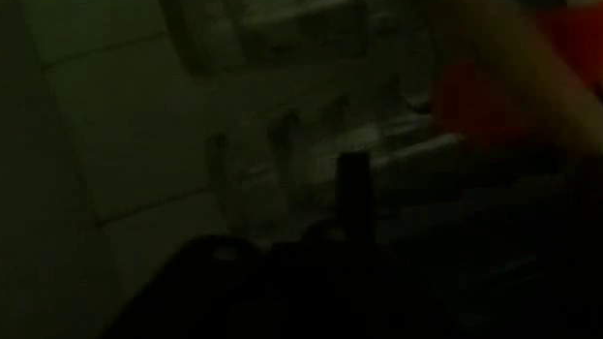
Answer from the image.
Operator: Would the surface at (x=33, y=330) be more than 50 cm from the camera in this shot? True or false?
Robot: False.
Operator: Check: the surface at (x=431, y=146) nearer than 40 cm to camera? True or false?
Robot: True.
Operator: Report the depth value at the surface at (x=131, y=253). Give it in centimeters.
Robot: 37 cm.
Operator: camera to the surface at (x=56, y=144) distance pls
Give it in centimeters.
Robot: 33 cm.
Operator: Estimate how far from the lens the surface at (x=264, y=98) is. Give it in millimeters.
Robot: 342 mm.
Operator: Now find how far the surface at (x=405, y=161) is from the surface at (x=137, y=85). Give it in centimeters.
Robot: 14 cm.
